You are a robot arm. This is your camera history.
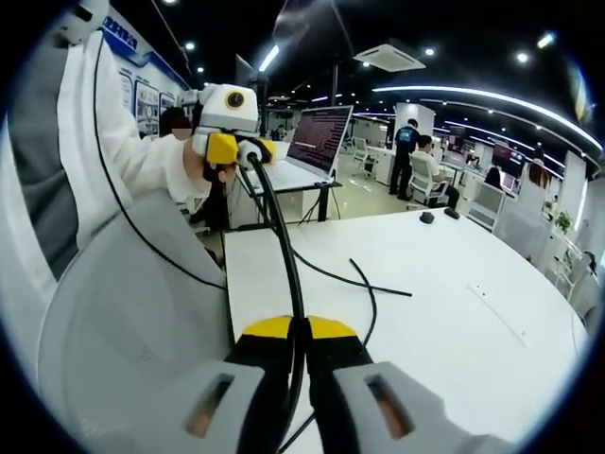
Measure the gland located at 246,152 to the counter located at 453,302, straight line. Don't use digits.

fifty-two centimetres

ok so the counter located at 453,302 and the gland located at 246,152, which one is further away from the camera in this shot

the counter

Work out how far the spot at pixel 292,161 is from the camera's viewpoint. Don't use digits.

seventy-eight centimetres

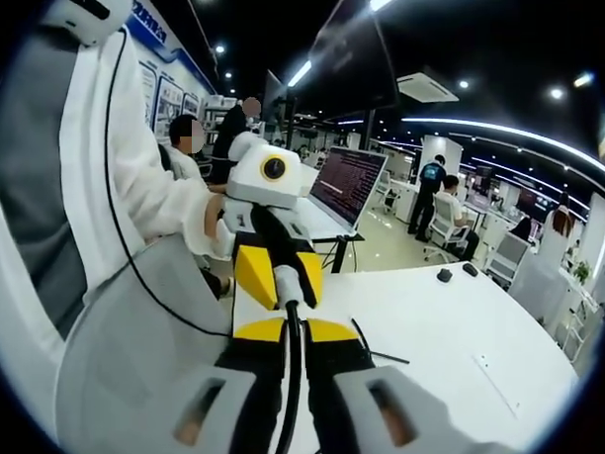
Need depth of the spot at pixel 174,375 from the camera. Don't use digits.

nineteen centimetres

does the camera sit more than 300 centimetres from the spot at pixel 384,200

yep

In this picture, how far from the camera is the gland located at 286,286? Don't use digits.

thirteen centimetres

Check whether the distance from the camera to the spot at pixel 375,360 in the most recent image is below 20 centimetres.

nope

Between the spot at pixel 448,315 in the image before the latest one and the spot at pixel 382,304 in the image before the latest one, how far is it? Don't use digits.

seventeen centimetres

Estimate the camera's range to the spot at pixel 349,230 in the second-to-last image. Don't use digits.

sixty-four centimetres

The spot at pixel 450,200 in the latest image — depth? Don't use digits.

two hundred eight centimetres

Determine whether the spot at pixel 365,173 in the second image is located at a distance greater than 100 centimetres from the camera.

nope

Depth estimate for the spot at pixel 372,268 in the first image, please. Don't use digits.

forty-eight centimetres

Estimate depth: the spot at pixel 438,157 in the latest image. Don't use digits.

two hundred ninety-one centimetres

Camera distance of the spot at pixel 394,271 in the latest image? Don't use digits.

seventy-two centimetres

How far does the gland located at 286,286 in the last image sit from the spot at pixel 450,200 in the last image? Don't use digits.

two hundred seventy-one centimetres

